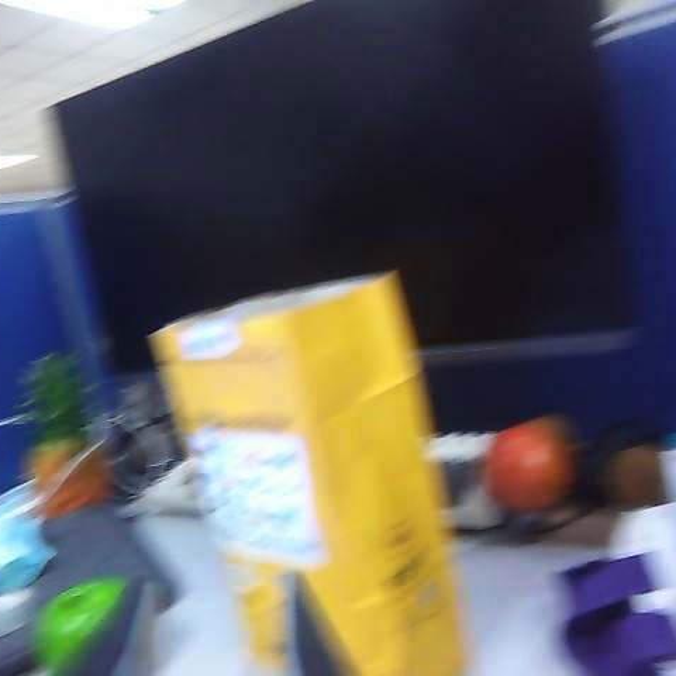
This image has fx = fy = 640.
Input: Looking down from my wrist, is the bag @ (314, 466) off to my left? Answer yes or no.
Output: No
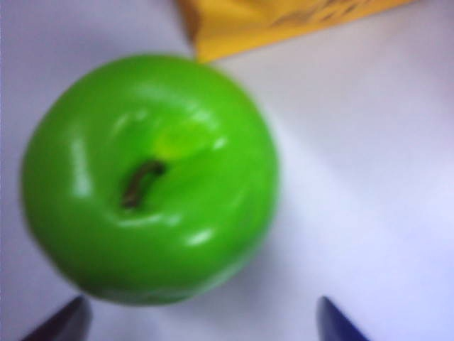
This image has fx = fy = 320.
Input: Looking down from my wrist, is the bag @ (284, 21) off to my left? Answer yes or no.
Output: No
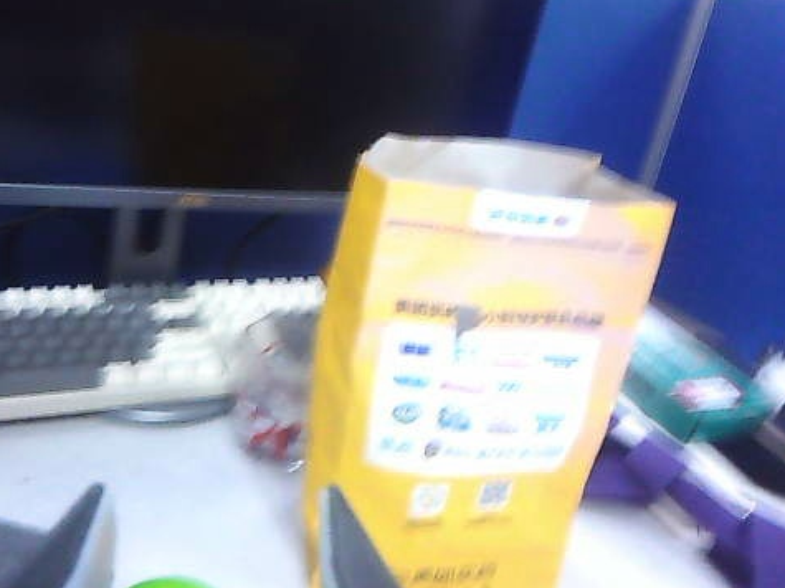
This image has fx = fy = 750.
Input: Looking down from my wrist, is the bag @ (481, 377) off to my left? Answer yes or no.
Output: No
